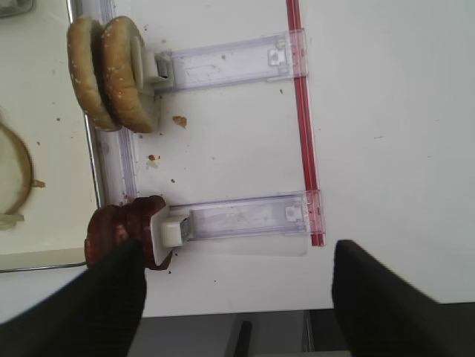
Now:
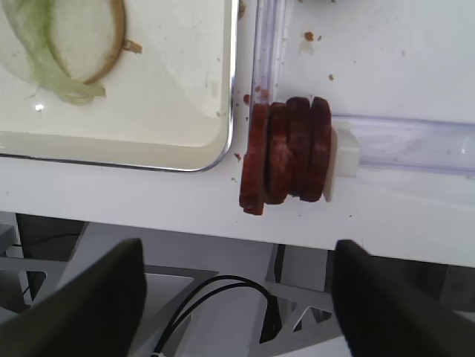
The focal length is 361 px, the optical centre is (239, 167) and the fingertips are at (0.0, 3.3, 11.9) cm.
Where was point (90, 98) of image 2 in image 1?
[12, 223]
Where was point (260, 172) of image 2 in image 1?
[104, 251]
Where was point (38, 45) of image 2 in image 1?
out of view
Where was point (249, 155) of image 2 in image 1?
[92, 240]
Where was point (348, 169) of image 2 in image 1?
[173, 240]
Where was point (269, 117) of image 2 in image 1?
[113, 214]
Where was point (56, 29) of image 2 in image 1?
out of view
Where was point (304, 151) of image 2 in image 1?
[136, 232]
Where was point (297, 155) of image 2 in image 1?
[131, 236]
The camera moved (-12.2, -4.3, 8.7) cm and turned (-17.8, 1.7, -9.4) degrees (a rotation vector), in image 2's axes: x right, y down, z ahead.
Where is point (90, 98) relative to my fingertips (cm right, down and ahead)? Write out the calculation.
In image 1: (12, 223)
Lens distortion: small
With the camera's turn undone = (12, 223) rotated by (17.8, -1.7, 9.4) degrees = (-4, 70)
Disparity in x = -4 - 90 = -94 px
Pixels from centre = -4 - 239 = -243 px
Depth = (focal length * move right - pixels from centre * move ahead) / disparity = (361 * (-12.2) - (-243) * 8.7) / (-94) = (-4404.2 - (-2114.1)) / (-94) = -2290.1 / (-94) = 24.4 cm
Right of the camera = (x - centre x) * depth / focal length = (90 - 239) * 24.4 / 361 = -10.1 cm
Down from the camera = (y - centre y) * depth / focal length = (98 - 167) * 24.4 / 361 = -4.7 cm
Offset = (right, down, depth) - fingertips = (-10.1, -4.7, 24.4) - (0.0, 3.3, 11.9) = (-10.1, -8.0, 12.5) cm
If I closed now, would that point be between the fingertips? no
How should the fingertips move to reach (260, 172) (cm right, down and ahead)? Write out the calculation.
In image 1: (104, 251)
Lens distortion: small
With the camera's turn undone = (104, 251) rotated by (17.8, -1.7, 9.4) degrees = (91, 114)
Disparity in x = 91 - 260 = -169 px
Pixels from centre = 91 - 239 = -148 px
Depth = (focal length * move right - pixels from centre * move ahead) / disparity = (361 * (-12.2) - (-148) * 8.7) / (-169) = (-4404.2 - (-1287.6)) / (-169) = -3116.6 / (-169) = 18.4 cm
Right of the camera = (x - centre x) * depth / focal length = (260 - 239) * 18.4 / 361 = 1.1 cm
Down from the camera = (y - centre y) * depth / focal length = (172 - 167) * 18.4 / 361 = 0.3 cm
Offset = (right, down, depth) - fingertips = (1.1, 0.3, 18.4) - (0.0, 3.3, 11.9) = (1.1, -3.0, 6.5) cm
If I closed now, would that point be between the fingertips? no
